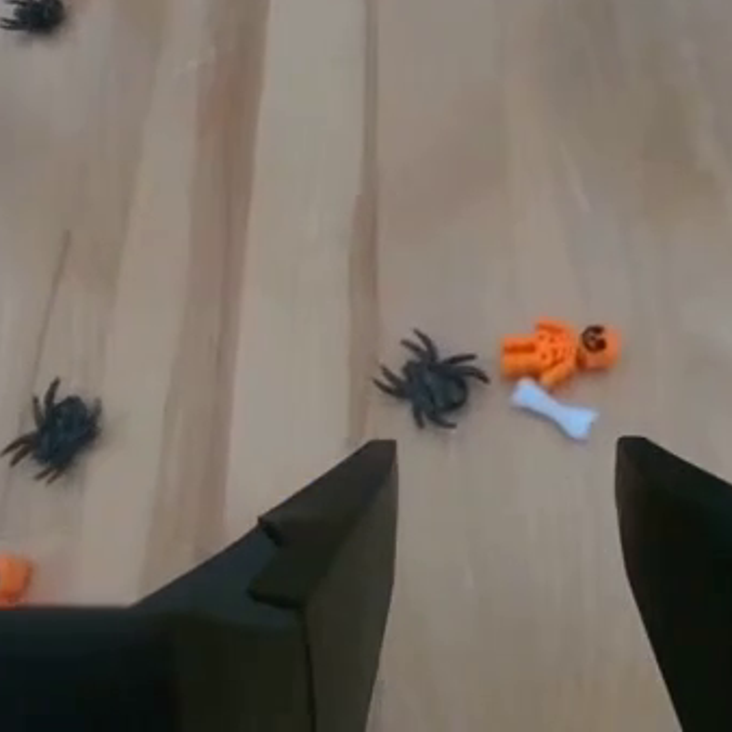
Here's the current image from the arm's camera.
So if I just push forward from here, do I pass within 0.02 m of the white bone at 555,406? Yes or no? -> No.
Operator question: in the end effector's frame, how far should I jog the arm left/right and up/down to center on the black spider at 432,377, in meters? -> It's 0.012 m to the left and 0.034 m down.
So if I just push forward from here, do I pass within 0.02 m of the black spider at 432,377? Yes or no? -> No.
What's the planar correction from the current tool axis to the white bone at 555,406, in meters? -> To line the gripper up with the white bone at 555,406 in its own frame, it should move 0.027 m to the right and 0.039 m down.
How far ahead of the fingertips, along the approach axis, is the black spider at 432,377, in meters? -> 0.112 m more.
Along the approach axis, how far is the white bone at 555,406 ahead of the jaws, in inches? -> Roughly 4.0 in ahead of the tips.
